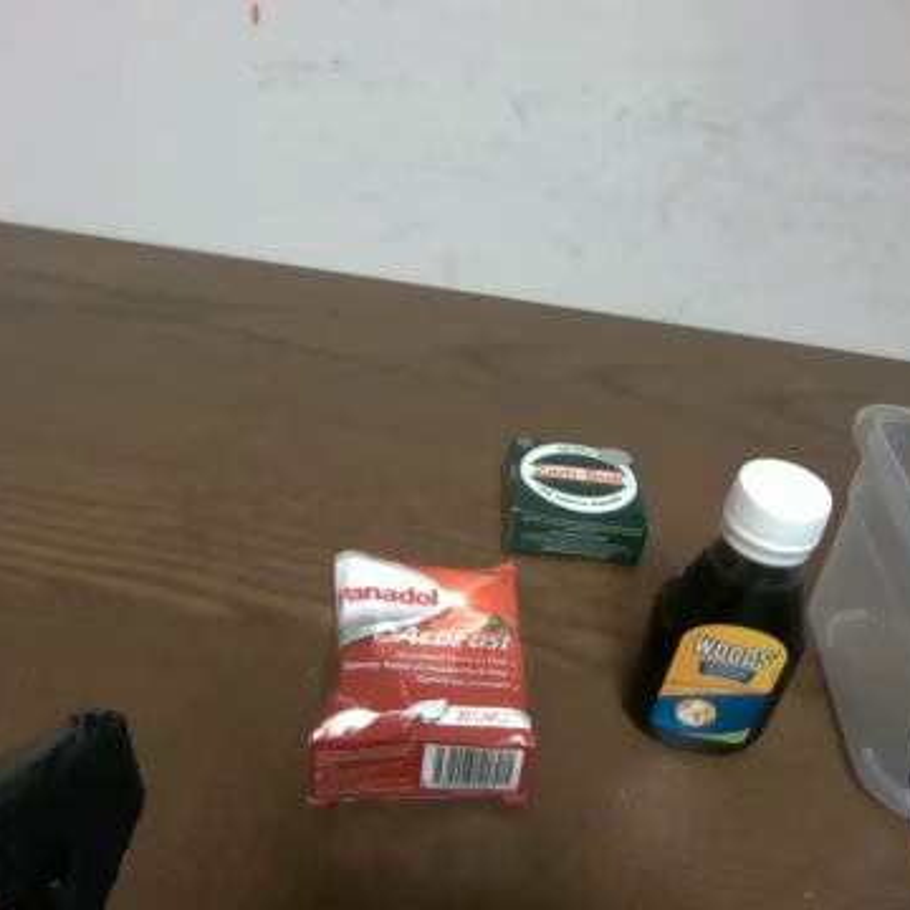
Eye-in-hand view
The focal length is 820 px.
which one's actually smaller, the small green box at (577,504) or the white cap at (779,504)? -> The white cap
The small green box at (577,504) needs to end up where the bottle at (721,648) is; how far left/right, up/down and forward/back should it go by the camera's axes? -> Right by 38 mm, down by 41 mm, back by 104 mm
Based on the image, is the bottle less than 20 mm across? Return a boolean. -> False
